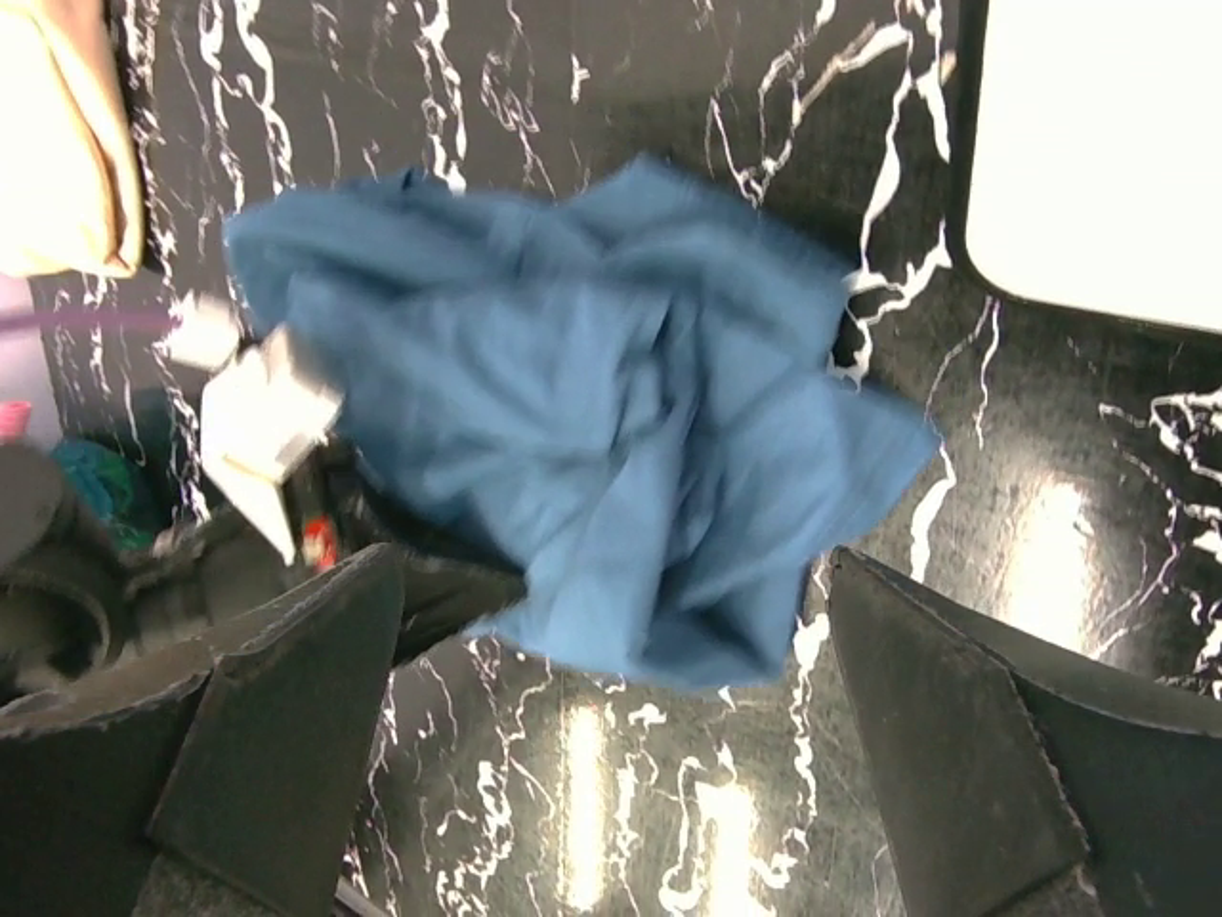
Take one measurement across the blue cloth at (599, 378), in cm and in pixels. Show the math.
Physical size ≈ 19.6 cm
Edges: (417, 510), (798, 235)
Size in pixels = sqrt((798 - 417)^2 + (510 - 235)^2) = 470 px
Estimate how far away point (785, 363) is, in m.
0.257
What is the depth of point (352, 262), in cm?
29.7
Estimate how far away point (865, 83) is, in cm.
23.9
